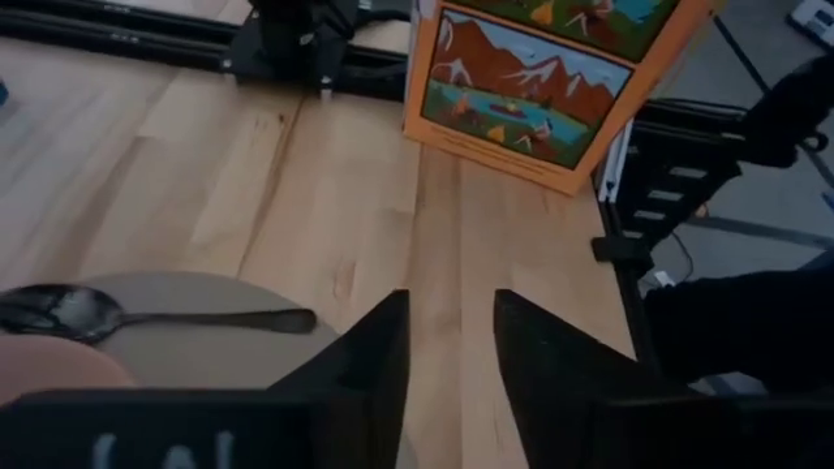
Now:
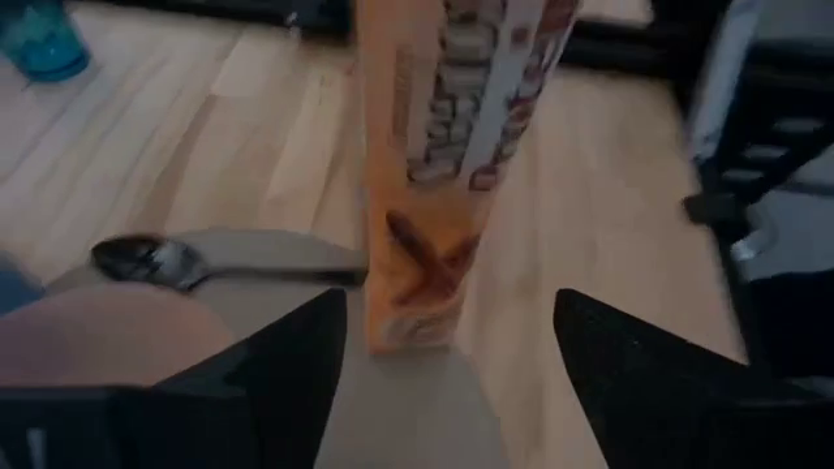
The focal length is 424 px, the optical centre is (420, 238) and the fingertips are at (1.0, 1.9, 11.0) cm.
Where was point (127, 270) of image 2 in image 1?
[27, 322]
